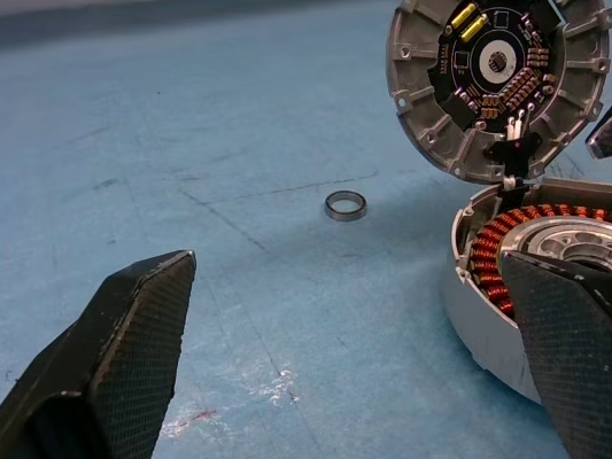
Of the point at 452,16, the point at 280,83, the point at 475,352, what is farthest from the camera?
the point at 280,83

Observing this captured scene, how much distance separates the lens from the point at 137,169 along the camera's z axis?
25.1 centimetres

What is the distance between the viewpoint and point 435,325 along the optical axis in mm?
166

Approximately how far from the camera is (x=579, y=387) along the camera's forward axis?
0.076 meters

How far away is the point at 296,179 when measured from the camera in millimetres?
241

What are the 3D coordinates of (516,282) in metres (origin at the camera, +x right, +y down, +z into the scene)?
(0.045, 0.011, 0.096)

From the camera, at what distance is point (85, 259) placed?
19.5cm

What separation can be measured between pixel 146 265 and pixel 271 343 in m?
0.083

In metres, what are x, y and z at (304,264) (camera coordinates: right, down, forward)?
(-0.001, 0.015, 0.192)

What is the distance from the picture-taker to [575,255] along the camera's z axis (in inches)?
6.15

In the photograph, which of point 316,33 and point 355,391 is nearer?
point 355,391

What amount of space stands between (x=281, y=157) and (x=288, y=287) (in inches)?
3.92

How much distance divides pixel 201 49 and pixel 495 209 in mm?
313

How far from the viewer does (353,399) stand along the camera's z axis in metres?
0.144

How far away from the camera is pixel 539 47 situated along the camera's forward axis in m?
0.176

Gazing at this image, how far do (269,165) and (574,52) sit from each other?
0.152 m

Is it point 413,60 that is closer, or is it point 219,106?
point 413,60

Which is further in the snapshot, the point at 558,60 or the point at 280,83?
the point at 280,83

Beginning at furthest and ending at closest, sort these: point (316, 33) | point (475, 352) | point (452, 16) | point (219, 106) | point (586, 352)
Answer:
1. point (316, 33)
2. point (219, 106)
3. point (452, 16)
4. point (475, 352)
5. point (586, 352)

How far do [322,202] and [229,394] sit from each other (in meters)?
0.108

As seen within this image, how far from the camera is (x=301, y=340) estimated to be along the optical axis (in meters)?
0.162

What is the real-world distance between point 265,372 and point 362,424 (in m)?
0.036

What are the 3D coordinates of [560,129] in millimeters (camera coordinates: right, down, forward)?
(103, -41, 180)
